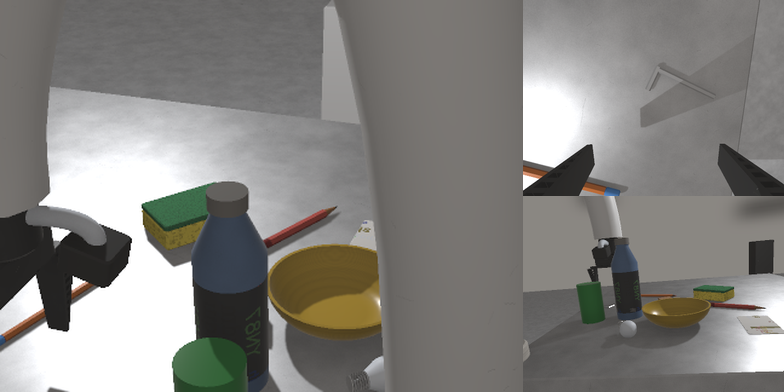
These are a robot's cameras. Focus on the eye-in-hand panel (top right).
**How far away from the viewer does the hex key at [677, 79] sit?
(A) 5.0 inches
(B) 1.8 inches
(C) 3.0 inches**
(A) 5.0 inches

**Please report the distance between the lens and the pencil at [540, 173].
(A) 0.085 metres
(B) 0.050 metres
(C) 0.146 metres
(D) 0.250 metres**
(C) 0.146 metres

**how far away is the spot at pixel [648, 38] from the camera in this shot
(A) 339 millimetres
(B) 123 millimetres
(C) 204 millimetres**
(B) 123 millimetres

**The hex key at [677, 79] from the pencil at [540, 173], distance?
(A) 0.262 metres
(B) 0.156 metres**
(B) 0.156 metres

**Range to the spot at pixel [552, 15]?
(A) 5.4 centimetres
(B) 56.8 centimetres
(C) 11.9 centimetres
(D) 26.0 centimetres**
(C) 11.9 centimetres

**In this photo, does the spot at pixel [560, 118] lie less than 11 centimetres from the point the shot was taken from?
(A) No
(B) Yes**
(A) No

